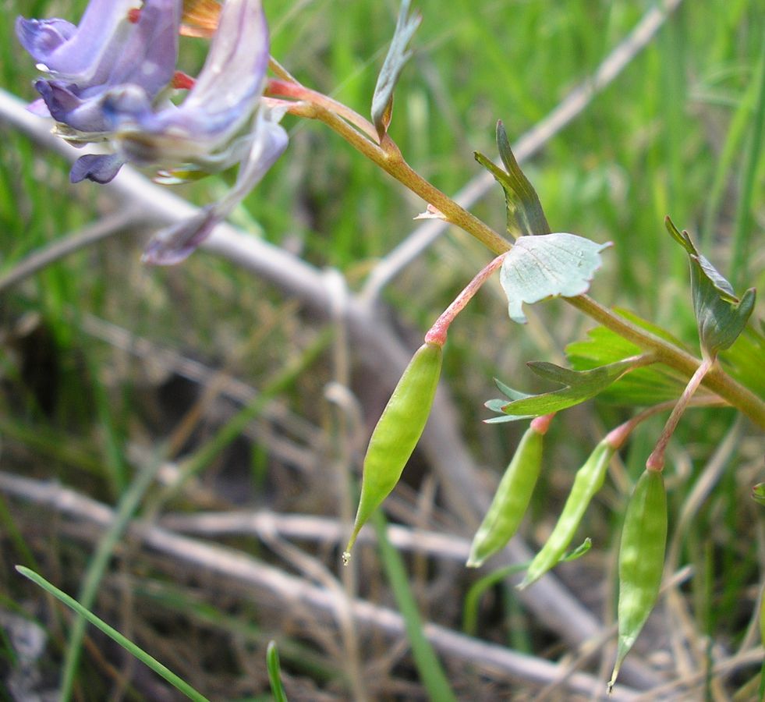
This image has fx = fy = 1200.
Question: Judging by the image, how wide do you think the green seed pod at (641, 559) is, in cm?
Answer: 0.4 centimetres

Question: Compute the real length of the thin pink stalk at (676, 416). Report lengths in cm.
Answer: 1.2 centimetres

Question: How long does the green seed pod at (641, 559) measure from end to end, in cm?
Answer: 2.1 centimetres

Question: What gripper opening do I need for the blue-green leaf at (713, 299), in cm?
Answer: 0.6 centimetres

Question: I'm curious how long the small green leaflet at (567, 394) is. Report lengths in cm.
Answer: 1.6 centimetres

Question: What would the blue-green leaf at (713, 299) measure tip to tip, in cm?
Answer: 1.3 centimetres

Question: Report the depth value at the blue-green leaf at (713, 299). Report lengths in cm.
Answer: 11.0 centimetres

